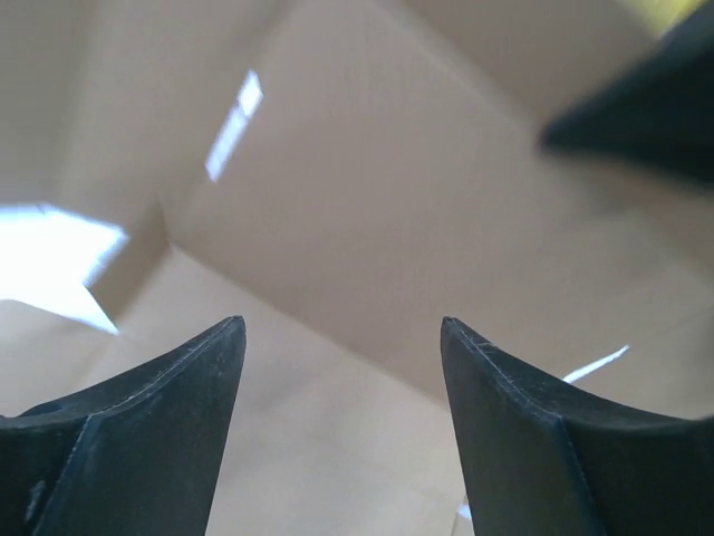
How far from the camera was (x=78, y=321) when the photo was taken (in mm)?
232

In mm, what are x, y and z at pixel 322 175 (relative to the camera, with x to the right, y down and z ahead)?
(-19, -50, 225)

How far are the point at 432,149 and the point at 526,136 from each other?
0.042 m

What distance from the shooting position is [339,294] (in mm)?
279

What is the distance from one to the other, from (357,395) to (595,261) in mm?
166

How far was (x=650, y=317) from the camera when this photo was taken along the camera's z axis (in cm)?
24.5

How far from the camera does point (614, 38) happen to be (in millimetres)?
148

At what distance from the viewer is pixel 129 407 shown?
0.077m

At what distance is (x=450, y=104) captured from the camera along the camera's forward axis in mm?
190

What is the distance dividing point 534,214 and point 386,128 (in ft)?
0.281

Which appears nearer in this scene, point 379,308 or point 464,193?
point 464,193

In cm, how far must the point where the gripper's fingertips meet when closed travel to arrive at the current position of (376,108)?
10.6

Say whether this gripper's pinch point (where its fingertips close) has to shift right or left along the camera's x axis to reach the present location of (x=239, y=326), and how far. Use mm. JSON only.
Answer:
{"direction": "left", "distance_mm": 35}

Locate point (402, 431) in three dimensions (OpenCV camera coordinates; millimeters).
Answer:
(29, 109, 300)

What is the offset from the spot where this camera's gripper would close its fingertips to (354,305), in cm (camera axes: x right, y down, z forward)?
(0.3, 0.2, 13.3)

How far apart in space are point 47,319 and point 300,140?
16.2 centimetres

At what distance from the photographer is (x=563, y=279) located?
0.244 meters

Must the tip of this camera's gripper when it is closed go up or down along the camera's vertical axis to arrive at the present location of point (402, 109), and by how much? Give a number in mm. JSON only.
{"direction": "up", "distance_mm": 92}

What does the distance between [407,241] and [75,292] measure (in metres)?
0.184

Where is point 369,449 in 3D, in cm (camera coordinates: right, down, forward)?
(0.6, 11.5, 28.5)

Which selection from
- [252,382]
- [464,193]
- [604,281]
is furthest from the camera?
[252,382]

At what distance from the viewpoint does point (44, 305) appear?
0.228m

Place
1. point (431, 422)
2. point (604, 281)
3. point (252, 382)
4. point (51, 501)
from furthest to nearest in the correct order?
point (431, 422)
point (252, 382)
point (604, 281)
point (51, 501)

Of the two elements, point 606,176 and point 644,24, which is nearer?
point 644,24

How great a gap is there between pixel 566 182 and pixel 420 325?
0.411 ft

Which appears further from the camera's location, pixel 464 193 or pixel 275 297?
pixel 275 297

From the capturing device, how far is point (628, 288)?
240 mm
